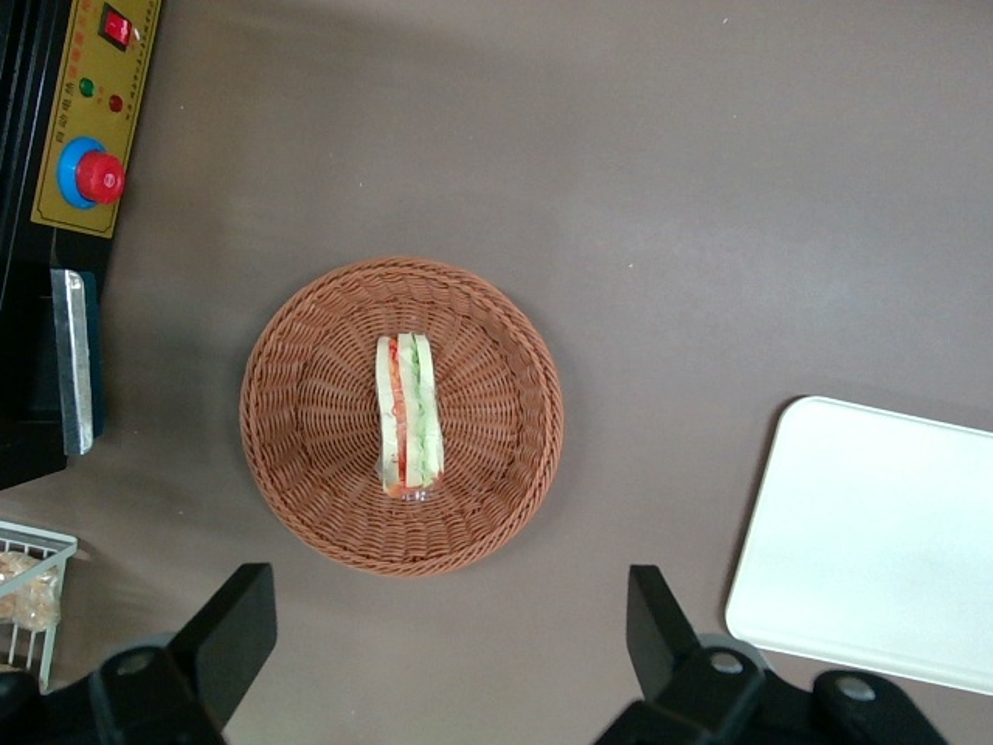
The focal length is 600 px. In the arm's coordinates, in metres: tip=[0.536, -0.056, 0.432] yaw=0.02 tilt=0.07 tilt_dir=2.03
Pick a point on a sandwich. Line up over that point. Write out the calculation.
Sandwich: pixel (408, 415)
Where the gripper would land: (498, 390)
Error right in the picture ≈ -0.073 m
Error up in the picture ≈ -0.013 m
Picture right, in the arm's axes = (cos(yaw), sin(yaw)) = (cos(0.02), sin(0.02)) = (1.000, 0.020)
Picture up, in the arm's axes = (-sin(yaw), cos(yaw)) = (-0.020, 1.000)
Move = error right * picture right + error up * picture up = -0.073 * (1.000, 0.020) + (-0.013) * (-0.020, 1.000) = (-0.073, -0.014) m
Target = tip + move = (0.536, -0.056) + (-0.073, -0.014) = (0.463, -0.070) m
Distance to move = sqrt((-0.073)^2 + (-0.014)^2) = 0.074 m
Already lined up (within 0.02 m)? 0.074 >= 0.02, so no
